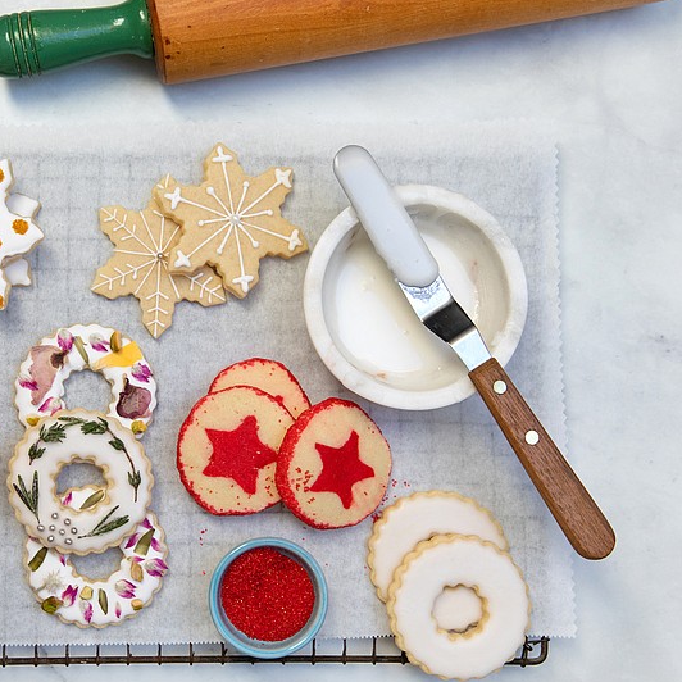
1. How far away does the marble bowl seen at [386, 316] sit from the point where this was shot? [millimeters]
around 728 millimeters
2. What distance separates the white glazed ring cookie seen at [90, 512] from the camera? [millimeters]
around 706 millimeters
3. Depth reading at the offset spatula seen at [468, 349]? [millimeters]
around 696 millimeters
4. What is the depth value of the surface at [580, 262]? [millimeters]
around 758 millimeters
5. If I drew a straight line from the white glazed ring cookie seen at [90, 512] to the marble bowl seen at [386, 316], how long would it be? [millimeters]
around 175 millimeters
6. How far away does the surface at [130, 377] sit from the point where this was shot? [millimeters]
around 728 millimeters
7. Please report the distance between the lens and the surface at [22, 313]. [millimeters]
around 737 millimeters
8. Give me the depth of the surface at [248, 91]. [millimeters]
around 754 millimeters
